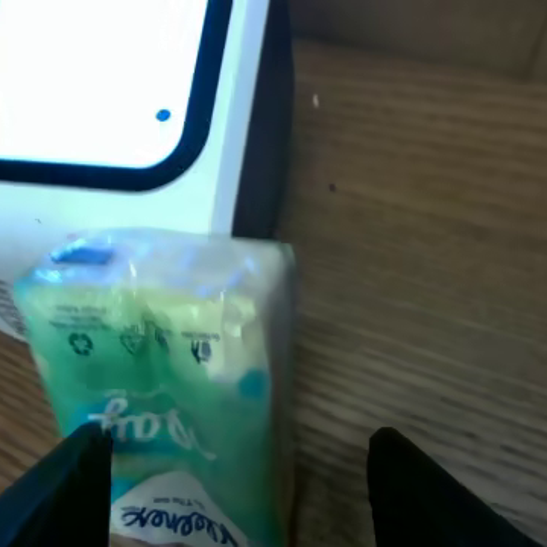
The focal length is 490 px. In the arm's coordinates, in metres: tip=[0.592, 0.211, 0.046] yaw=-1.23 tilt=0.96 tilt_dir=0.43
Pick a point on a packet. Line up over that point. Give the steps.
Packet: pixel (157, 309)
Spot straight below the gripper: (251, 452)
Error right in the picture ≈ -0.012 m
Error up in the picture ≈ 0.018 m
Picture right, in the arm's axes = (cos(yaw), sin(yaw)) = (cos(-1.23), sin(-1.23)) = (0.334, -0.942)
Picture up, in the arm's axes = (-sin(yaw), cos(yaw)) = (0.942, 0.334)
Move = error right × picture right + error up × picture up = -0.012 × (0.334, -0.942) + 0.018 × (0.942, 0.334) = (0.013, 0.017) m
Target = tip + move = (0.592, 0.211) + (0.013, 0.017) = (0.605, 0.228) m
Length of the move = √(0.013² + 0.017²) = 0.021 m
Lined up before the move (within 0.02 m)? 0.021 ≥ 0.02, so no
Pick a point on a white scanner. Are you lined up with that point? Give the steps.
White scanner: pixel (110, 126)
Spot straight below the gripper: (251, 452)
Error right in the picture ≈ -0.031 m
Error up in the picture ≈ 0.070 m
Picture right, in the arm's axes = (cos(yaw), sin(yaw)) = (cos(-1.23), sin(-1.23)) = (0.334, -0.942)
Picture up, in the arm's axes = (-sin(yaw), cos(yaw)) = (0.942, 0.334)
Move = error right × picture right + error up × picture up = -0.031 × (0.334, -0.942) + 0.070 × (0.942, 0.334) = (0.056, 0.053) m
Target = tip + move = (0.592, 0.211) + (0.056, 0.053) = (0.648, 0.264) m
Length of the move = √(0.056² + 0.053²) = 0.077 m
Lined up (within 0.02 m)? 0.077 ≥ 0.02, so no
